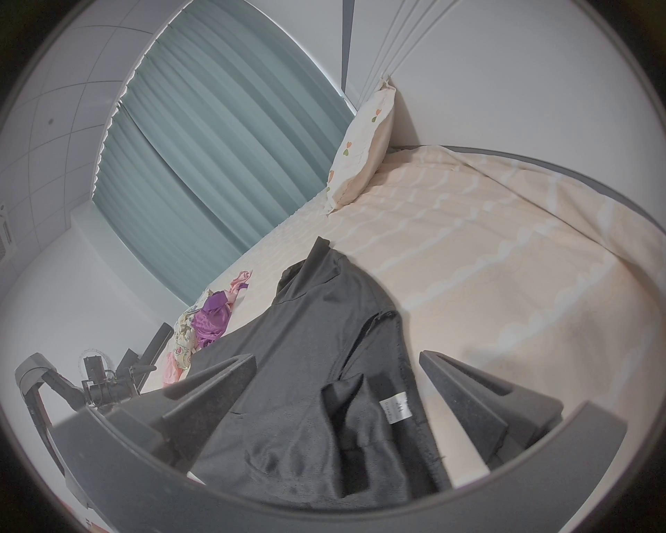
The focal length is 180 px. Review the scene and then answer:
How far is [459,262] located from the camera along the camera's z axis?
163mm

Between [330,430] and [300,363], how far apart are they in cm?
9.5

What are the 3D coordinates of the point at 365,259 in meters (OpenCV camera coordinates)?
(0.052, -0.011, 0.274)

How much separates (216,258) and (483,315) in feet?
7.051

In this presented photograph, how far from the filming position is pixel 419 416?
3.66 inches

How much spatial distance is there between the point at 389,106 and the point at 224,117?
146.5cm

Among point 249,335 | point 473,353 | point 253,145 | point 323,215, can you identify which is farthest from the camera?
point 253,145

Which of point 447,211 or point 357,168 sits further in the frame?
point 357,168

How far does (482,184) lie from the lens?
0.204 m

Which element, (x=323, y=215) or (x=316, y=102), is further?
(x=316, y=102)

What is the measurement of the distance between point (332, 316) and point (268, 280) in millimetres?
323

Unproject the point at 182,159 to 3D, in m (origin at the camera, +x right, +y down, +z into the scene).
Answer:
(-1.378, -0.984, 1.192)

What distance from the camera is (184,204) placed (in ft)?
4.667

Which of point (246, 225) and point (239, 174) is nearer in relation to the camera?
point (239, 174)

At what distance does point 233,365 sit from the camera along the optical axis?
0.238ft

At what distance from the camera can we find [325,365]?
173 millimetres

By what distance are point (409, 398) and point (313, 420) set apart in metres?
0.085

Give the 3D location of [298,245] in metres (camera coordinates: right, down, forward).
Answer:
(-0.101, -0.062, 0.535)

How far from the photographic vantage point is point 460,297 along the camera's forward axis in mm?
138

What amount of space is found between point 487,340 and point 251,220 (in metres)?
1.787

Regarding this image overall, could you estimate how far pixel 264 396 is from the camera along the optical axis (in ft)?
0.615

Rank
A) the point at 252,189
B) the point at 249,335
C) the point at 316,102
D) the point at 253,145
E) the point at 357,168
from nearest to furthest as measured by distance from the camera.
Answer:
the point at 249,335 < the point at 357,168 < the point at 316,102 < the point at 253,145 < the point at 252,189

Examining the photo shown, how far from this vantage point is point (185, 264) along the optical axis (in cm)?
180.2
